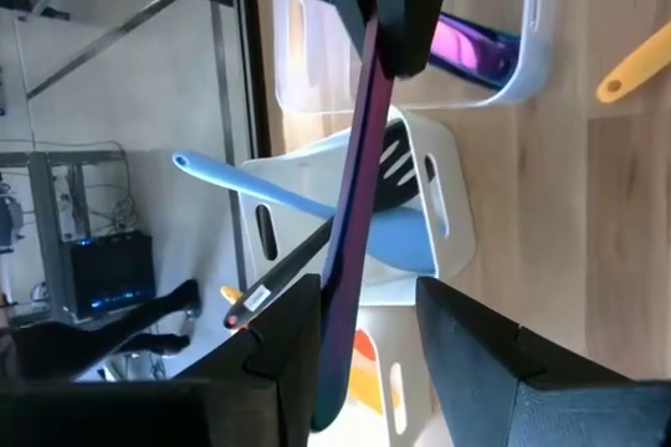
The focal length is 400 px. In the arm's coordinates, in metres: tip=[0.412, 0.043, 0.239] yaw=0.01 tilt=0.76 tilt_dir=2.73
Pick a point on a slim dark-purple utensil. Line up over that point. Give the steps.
Slim dark-purple utensil: pixel (354, 186)
Spot straight below the gripper: (369, 297)
Offset right in the picture ≈ -0.004 m
Offset up in the picture ≈ 0.030 m
Picture right, in the arm's axes = (cos(yaw), sin(yaw)) = (cos(0.01), sin(0.01)) = (1.000, 0.010)
Picture up, in the arm's axes = (-sin(yaw), cos(yaw)) = (-0.010, 1.000)
Move = offset right × picture right + offset up × picture up = -0.004 × (1.000, 0.010) + 0.030 × (-0.010, 1.000) = (-0.004, 0.030) m
Target = tip + move = (0.412, 0.043) + (-0.004, 0.030) = (0.408, 0.073) m
Length of the move = √((-0.004)² + 0.030²) = 0.030 m
Lined up before moving (within 0.02 m)? 0.030 ≥ 0.02, so no
